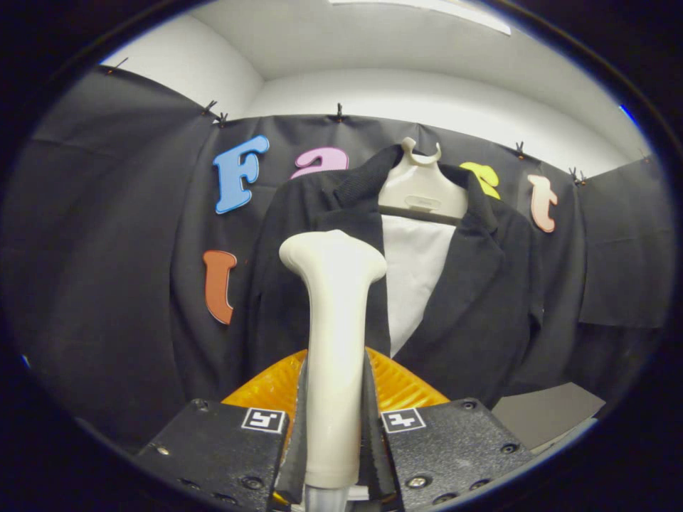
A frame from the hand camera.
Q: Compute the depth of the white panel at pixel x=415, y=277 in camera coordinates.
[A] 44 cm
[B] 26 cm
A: B
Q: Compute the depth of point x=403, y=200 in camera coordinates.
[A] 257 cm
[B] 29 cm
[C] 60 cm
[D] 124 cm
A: B
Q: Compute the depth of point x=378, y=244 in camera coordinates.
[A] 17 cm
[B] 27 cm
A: B
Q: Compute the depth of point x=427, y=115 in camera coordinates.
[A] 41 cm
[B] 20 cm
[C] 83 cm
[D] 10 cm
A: C
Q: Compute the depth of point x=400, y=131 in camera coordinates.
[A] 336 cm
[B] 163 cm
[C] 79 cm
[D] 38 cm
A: C
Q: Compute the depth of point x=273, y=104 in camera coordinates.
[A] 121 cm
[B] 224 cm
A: A
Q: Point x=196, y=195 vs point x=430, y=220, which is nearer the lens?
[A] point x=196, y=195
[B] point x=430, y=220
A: B
